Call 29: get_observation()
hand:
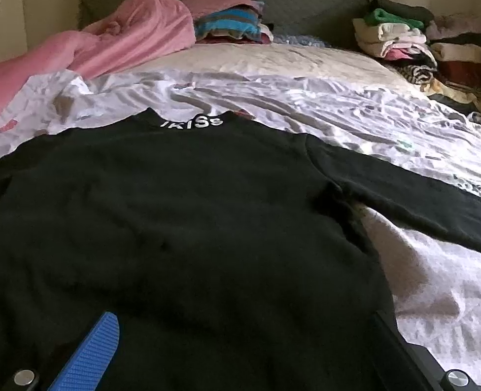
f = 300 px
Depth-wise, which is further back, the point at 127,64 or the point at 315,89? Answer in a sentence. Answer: The point at 127,64 is farther.
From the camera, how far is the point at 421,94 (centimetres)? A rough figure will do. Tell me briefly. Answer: Looks like 91 centimeters.
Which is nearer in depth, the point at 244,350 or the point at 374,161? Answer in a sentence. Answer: It's the point at 244,350.
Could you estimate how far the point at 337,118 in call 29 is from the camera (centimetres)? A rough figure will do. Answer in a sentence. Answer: It's about 54 centimeters away.
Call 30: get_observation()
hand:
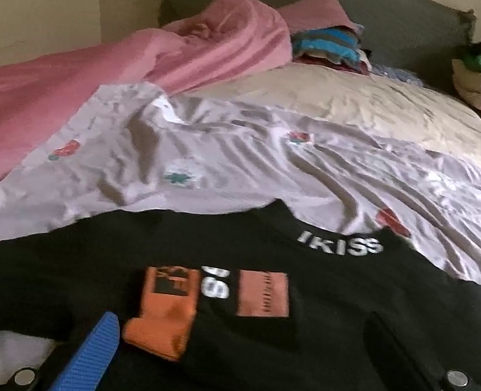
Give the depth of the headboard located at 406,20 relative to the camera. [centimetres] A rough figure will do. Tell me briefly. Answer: About 147 centimeters.
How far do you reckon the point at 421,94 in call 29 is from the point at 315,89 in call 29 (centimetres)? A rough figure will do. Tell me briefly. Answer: Straight line: 52 centimeters.
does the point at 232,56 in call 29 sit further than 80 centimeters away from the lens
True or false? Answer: true
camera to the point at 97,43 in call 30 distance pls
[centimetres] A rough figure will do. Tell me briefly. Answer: Roughly 237 centimeters from the viewpoint.
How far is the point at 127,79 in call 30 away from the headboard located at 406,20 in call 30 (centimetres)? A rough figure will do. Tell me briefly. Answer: Roughly 174 centimeters in a straight line.
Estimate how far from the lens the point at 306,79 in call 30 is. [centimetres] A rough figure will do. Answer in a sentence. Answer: The camera is 114 centimeters from the point at 306,79 in call 30.
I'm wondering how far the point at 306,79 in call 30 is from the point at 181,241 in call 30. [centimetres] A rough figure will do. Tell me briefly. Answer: Roughly 104 centimeters in a straight line.
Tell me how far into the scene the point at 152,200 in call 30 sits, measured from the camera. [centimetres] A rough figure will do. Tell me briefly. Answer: 35 centimeters or so.
